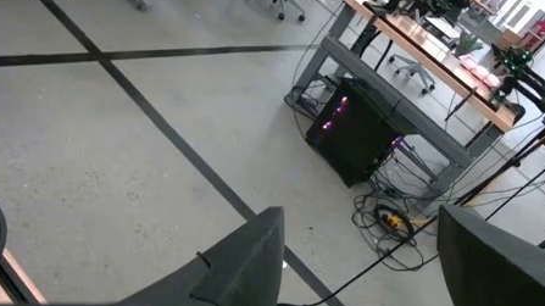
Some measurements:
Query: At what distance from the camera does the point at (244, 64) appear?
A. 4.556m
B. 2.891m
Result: B
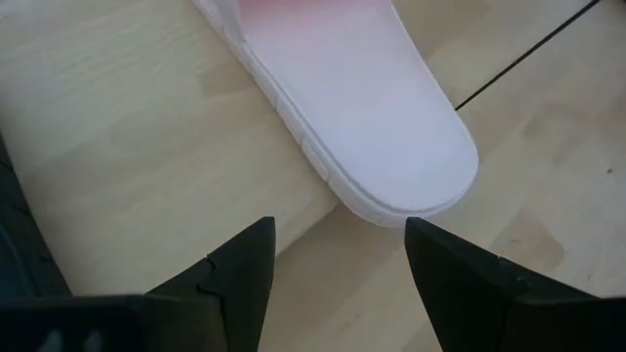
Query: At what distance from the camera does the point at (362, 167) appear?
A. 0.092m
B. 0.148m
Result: B
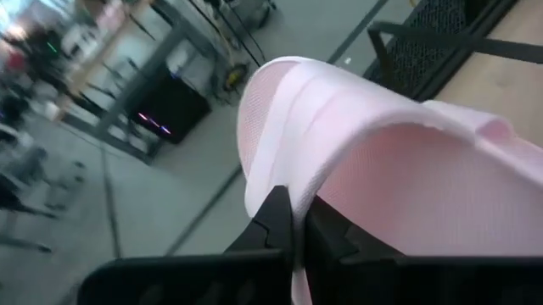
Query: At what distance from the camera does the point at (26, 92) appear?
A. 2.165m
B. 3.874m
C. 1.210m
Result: A
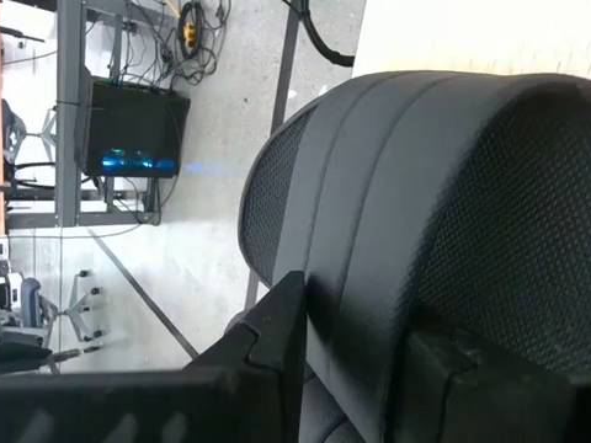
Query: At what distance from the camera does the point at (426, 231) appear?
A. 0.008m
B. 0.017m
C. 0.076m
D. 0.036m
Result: C
